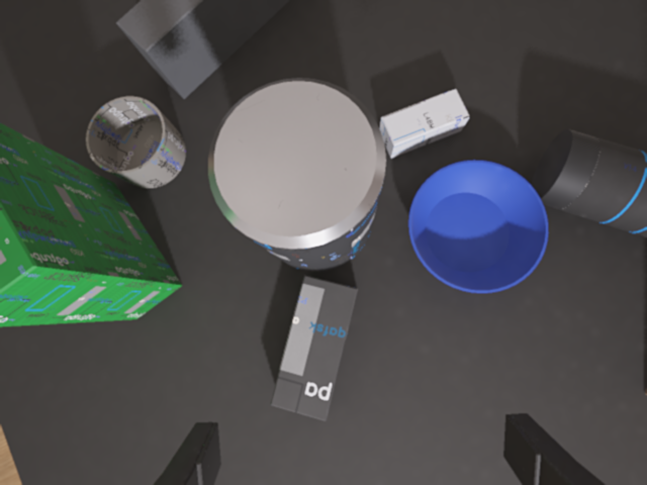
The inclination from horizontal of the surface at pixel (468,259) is 0 deg.
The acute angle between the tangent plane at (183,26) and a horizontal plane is 89 deg.
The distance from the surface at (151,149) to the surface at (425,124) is 19.1 cm.
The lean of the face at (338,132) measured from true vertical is 90 deg.
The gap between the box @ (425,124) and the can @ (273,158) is 2.8 cm.
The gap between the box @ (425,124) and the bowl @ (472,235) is 2.7 cm.
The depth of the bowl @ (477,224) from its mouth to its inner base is 2.1 cm.
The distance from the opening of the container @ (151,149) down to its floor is 3.0 cm.
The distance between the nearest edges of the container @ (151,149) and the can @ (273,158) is 6.7 cm.
